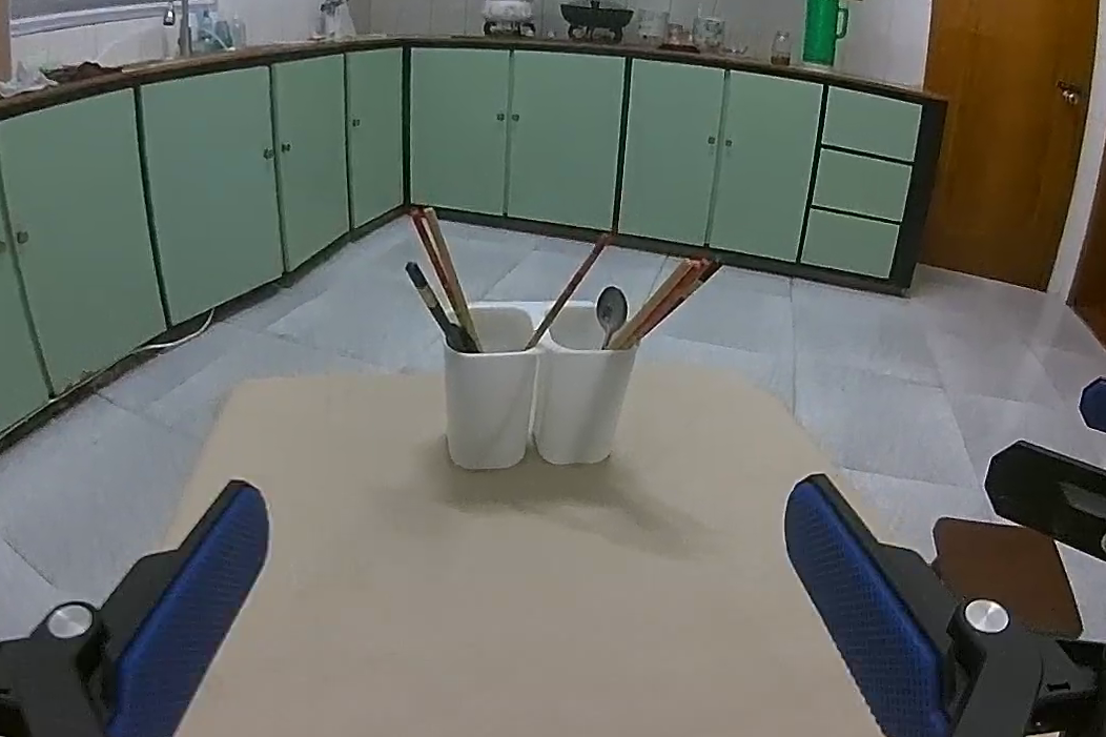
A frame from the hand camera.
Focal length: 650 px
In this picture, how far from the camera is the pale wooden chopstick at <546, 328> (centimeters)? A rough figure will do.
Approximately 49 cm.
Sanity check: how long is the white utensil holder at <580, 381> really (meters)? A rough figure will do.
Roughly 0.13 m.
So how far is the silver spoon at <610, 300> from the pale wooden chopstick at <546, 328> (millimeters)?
Roughly 79 mm in a straight line.
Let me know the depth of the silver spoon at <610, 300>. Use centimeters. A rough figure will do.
Its depth is about 54 cm.
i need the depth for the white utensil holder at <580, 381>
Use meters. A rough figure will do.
0.49 m or so.
